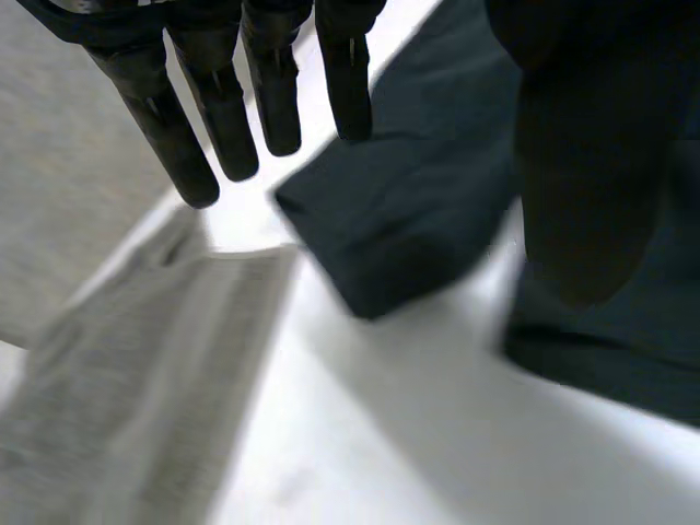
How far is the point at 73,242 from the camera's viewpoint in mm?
620

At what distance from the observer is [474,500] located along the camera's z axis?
0.617 feet

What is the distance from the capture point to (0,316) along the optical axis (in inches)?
23.67

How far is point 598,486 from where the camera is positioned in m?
0.171

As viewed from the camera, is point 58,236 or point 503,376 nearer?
point 503,376

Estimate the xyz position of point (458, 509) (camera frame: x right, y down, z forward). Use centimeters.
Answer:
(4.8, 10.8, 18.9)

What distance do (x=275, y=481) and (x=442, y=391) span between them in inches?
4.23

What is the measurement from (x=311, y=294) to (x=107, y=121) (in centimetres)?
47.7

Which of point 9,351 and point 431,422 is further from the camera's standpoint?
point 9,351

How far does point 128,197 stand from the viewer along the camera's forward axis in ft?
2.098

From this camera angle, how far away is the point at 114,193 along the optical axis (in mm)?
627

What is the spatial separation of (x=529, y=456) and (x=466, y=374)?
0.047 metres

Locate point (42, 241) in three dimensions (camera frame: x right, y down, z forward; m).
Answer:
(-0.435, -0.035, 0.599)

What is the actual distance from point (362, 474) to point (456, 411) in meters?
0.058

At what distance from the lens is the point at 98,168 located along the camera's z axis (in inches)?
23.81

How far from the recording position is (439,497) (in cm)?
19.5

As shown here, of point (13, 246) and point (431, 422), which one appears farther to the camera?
point (13, 246)

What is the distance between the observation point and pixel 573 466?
0.178 m

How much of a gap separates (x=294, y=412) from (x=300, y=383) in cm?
1.8

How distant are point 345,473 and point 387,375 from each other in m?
0.055

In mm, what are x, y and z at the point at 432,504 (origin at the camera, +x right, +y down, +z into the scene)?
(37, 109, 195)
